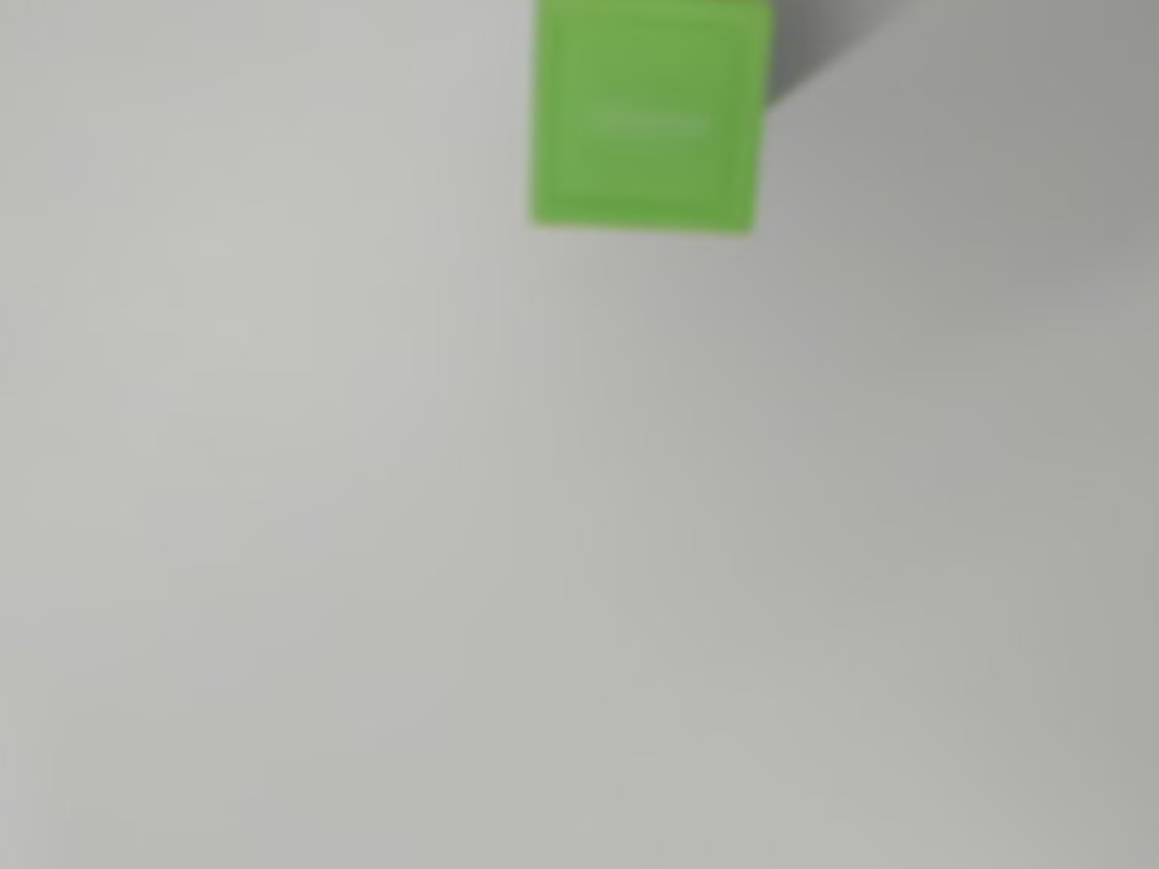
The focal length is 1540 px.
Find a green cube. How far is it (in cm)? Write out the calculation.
Position in the image: (651, 56)
Opposite edges: (539, 89), (764, 97)
Apparent span = sqrt((764 - 539)^2 + (97 - 89)^2) = 225 px
Physical span: about 5.2 cm
Depth = focal length * physical span / apparent span = 1540 * 5.2 / 225 = 35.6 cm
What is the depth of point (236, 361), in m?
0.490
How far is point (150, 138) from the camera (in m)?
0.468
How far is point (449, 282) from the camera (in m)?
0.481
